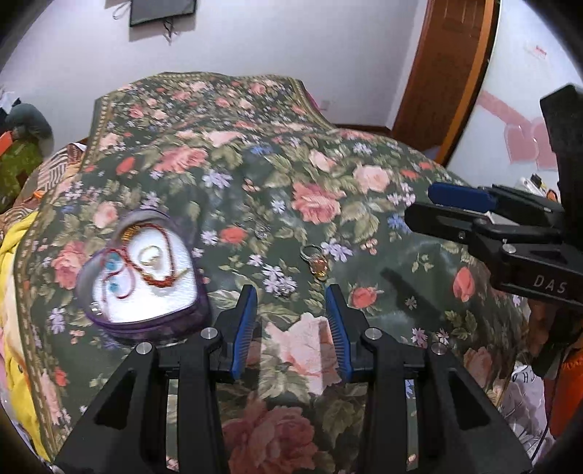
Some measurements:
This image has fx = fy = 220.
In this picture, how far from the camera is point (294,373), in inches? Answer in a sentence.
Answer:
Relative to the camera, point (294,373) sits at a depth of 4.8 inches.
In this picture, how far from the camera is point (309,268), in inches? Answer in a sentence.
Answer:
Relative to the camera, point (309,268) sits at a depth of 7.2 inches.
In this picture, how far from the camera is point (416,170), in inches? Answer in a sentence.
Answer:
Relative to the camera, point (416,170) sits at a depth of 9.1 inches.
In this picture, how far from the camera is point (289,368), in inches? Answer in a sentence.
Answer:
Relative to the camera, point (289,368) sits at a depth of 4.9 inches.
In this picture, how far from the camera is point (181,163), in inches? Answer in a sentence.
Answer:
Relative to the camera, point (181,163) sits at a depth of 8.4 inches.
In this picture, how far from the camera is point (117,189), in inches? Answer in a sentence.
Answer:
Relative to the camera, point (117,189) sits at a depth of 7.5 inches.
